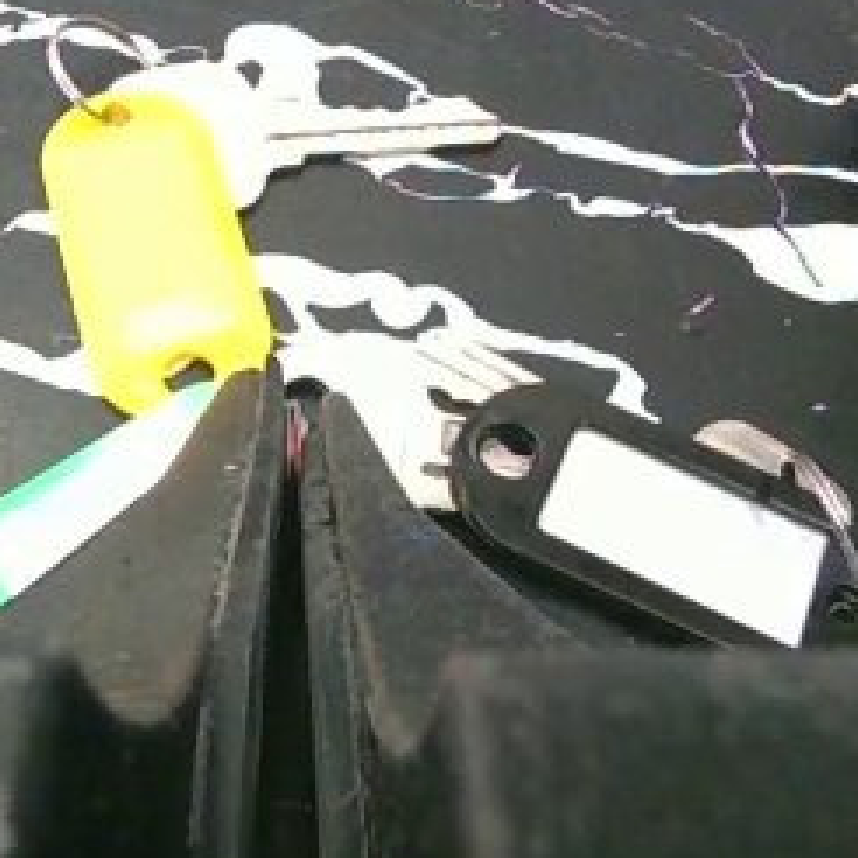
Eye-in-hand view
Input: Which way does the black-framed white tag at (702, 544) slide in the picture if it's pulled away from the silver key at (267, 134), right or left?
Output: right
Input: Filling the blank in 'the black-framed white tag at (702, 544) is to the ___ of the yellow tag at (159, 264)', which word makes it false, left or right?
Output: left
Input: Trading the positions of the green tag at (40, 520) and the silver key at (267, 134), which of them, the green tag at (40, 520) or the silver key at (267, 134), moves to the left?
Output: the silver key
Input: Would the yellow tag at (159, 264) have a smaller row number than the green tag at (40, 520) in an image array where row 0 is the top?
Output: yes
Input: Which side should I shove the green tag at (40, 520) from, left or right, so it slides out of the frame across the more distant side edge?
Output: left
